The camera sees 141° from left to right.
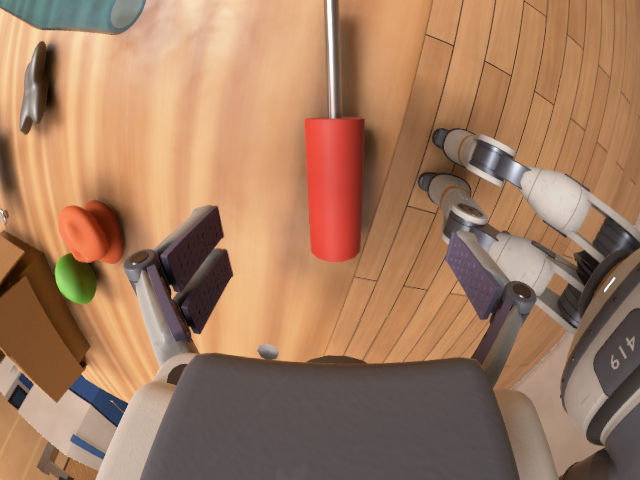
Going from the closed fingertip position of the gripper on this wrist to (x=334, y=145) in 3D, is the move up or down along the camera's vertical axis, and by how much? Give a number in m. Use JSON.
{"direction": "up", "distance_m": 0.047}

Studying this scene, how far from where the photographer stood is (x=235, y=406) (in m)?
0.018

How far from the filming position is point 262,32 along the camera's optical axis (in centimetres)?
11.5

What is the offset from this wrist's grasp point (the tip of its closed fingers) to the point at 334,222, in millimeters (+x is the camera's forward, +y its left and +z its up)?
(8, 1, 11)

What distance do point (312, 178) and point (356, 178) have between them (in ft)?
0.076

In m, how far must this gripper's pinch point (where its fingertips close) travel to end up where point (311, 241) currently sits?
0.029

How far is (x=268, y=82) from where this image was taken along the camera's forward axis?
0.132 metres

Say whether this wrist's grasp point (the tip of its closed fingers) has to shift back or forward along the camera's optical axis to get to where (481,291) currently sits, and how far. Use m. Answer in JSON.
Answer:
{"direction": "back", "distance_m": 0.040}

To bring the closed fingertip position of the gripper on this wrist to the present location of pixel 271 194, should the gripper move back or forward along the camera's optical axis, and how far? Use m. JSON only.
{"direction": "forward", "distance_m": 0.035}

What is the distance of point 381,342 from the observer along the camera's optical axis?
134.0cm

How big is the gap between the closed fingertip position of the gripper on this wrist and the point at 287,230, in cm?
5.8

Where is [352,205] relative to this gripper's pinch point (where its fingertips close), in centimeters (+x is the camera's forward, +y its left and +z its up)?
(0.5, -0.9, 2.0)

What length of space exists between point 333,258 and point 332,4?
14.2 cm

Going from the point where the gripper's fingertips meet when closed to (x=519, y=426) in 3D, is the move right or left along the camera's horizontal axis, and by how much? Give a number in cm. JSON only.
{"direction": "right", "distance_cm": 2.5}

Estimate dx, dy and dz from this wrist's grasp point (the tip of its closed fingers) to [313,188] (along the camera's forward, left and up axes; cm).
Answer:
(0.4, 1.2, 2.9)

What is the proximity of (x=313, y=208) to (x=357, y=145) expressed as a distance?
0.042 metres

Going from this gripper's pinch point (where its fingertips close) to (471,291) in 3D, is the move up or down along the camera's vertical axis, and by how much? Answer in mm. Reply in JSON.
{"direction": "down", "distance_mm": 21}

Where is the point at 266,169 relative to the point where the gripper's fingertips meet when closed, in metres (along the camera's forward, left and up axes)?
(0.027, 0.043, 0.047)

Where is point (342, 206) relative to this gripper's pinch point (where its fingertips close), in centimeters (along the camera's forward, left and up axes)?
(0.3, -0.3, 2.0)

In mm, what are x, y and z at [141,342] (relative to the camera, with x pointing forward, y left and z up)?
(280, 246, -141)
